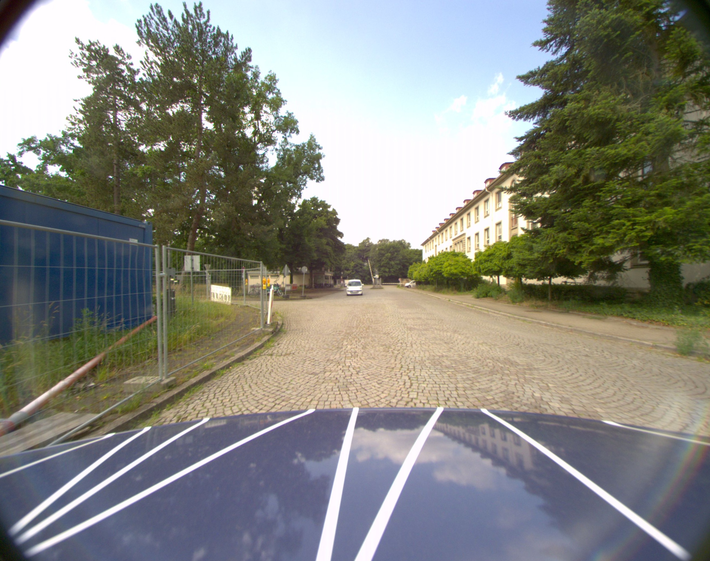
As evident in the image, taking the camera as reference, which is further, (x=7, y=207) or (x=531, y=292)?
(x=531, y=292)

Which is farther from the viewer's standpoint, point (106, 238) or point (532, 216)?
point (532, 216)

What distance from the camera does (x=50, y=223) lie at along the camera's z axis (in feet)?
15.4

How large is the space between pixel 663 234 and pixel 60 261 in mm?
14393

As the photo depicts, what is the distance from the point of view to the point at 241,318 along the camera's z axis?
10.0 m

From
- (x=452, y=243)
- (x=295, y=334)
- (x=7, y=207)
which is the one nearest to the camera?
(x=7, y=207)

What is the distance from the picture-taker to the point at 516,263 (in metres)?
11.9

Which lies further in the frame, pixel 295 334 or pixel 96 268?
pixel 295 334

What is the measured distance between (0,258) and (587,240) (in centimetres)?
1457

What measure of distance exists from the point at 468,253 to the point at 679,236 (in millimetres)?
30605

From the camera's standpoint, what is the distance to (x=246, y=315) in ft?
36.5

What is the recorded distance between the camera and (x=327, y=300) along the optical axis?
21405 millimetres

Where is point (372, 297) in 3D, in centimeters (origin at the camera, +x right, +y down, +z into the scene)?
(163, 140, 2535)

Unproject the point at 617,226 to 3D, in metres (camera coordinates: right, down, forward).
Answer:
(7.83, -1.71, 7.48)

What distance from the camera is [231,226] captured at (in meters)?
27.4

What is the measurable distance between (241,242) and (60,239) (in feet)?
75.4

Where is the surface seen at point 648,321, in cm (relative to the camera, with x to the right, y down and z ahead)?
(921, 121, 786)

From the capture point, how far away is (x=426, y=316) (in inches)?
458

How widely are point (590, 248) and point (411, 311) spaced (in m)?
7.45

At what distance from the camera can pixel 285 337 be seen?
751 cm

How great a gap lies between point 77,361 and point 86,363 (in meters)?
0.18

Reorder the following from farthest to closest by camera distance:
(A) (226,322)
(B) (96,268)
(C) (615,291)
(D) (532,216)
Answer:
(C) (615,291)
(D) (532,216)
(A) (226,322)
(B) (96,268)

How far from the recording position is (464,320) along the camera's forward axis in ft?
35.2
